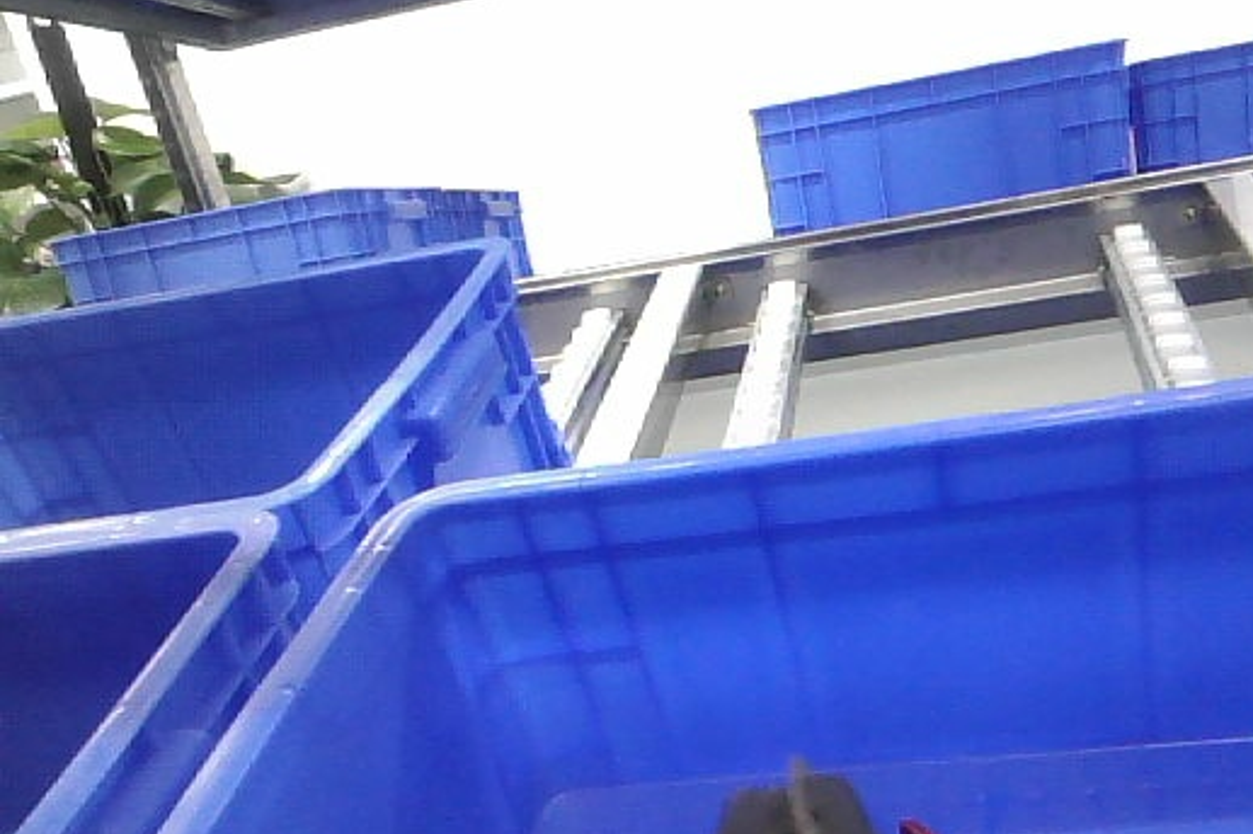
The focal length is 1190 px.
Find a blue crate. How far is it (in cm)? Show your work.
Pixel: (1036, 124)
Edges: (766, 172), (1126, 107)
Size in the image = √((1126 - 766)² + (172 - 107)²) = 366 px
True size ≈ 42.1 cm
Depth = focal length · true size / size in the image = 1190 · 42.1 / 366 = 136.9 cm
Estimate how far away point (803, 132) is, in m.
1.426
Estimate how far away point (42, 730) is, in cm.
55.6
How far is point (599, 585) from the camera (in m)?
0.478
